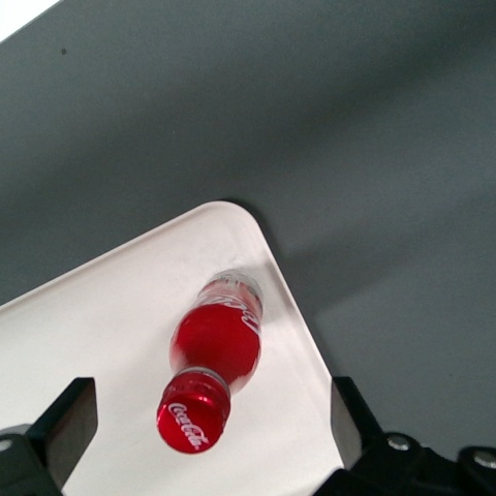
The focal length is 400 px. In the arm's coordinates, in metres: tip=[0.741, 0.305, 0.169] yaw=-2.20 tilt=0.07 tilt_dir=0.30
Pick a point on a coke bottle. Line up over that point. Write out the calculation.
Coke bottle: pixel (217, 357)
Spot straight below the gripper: (210, 379)
Offset right in the image ~ 0.000 m
Offset up in the image ~ -0.003 m
Image right, in the arm's axes = (cos(yaw), sin(yaw)) = (cos(-2.20), sin(-2.20)) = (-0.589, -0.808)
Image up, in the arm's axes = (-sin(yaw), cos(yaw)) = (0.808, -0.589)
Move = offset right * image right + offset up * image up = 0.000 * (-0.589, -0.808) + (-0.003) * (0.808, -0.589) = (-0.002, 0.002) m
Goal = tip + move = (0.741, 0.305) + (-0.002, 0.002) = (0.739, 0.307) m
Distance to move = sqrt((-0.002)**2 + 0.002**2) = 0.003 m
Lined up to begin with (within 0.02 m)? 0.003 < 0.02, so yes
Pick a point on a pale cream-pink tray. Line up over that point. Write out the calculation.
Pale cream-pink tray: pixel (54, 351)
Spot straight below the gripper: (210, 379)
Offset right in the image ~ -0.157 m
Offset up in the image ~ -0.050 m (measured parallel to the ground, though from here the point appears above the landing spot)
Image right, in the arm's axes = (cos(yaw), sin(yaw)) = (cos(-2.20), sin(-2.20)) = (-0.589, -0.808)
Image up, in the arm's axes = (-sin(yaw), cos(yaw)) = (0.808, -0.589)
Move = offset right * image right + offset up * image up = -0.157 * (-0.589, -0.808) + (-0.050) * (0.808, -0.589) = (0.052, 0.156) m
Goal = tip + move = (0.741, 0.305) + (0.052, 0.156) = (0.793, 0.461) m
Distance to move = sqrt(0.052**2 + 0.156**2) = 0.164 m
Lined up to begin with (within 0.02 m)? 0.164 >= 0.02, so no
